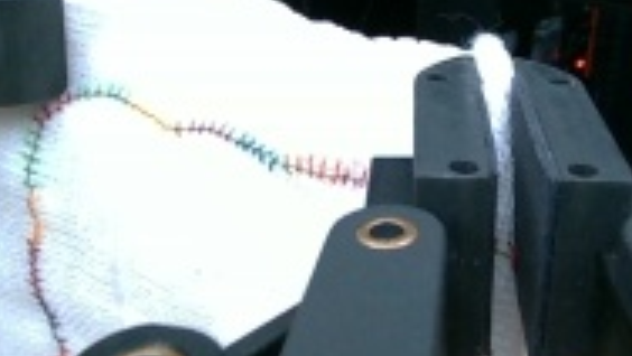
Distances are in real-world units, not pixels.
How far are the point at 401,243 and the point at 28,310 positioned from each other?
10.8 cm

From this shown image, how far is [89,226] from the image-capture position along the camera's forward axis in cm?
14.7

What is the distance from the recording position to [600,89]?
6.481ft

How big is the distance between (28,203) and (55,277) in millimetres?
15

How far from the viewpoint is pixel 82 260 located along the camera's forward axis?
0.487 ft

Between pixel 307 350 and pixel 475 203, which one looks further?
pixel 475 203

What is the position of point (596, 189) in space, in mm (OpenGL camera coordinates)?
(28, -1, -71)

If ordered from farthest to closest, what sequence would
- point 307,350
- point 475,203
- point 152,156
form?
1. point 152,156
2. point 475,203
3. point 307,350

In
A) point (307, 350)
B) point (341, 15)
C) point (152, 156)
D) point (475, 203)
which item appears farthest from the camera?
point (341, 15)

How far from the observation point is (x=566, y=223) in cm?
7.4

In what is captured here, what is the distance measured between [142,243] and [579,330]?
0.09 meters

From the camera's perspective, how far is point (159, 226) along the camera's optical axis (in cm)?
14.0

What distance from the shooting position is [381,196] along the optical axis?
8.9 centimetres

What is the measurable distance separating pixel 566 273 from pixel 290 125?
2.63 inches

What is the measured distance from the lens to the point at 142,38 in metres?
0.15

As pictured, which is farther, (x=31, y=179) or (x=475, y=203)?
(x=31, y=179)

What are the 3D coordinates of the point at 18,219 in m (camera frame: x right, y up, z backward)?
(-0.057, -0.008, -0.155)

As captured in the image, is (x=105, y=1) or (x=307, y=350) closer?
(x=307, y=350)

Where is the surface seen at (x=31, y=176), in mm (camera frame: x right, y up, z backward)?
(-55, 1, -154)

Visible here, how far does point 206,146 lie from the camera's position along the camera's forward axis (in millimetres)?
143

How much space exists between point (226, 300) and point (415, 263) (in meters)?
0.07

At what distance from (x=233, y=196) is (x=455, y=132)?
59 mm

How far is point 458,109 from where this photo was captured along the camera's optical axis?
9.0cm
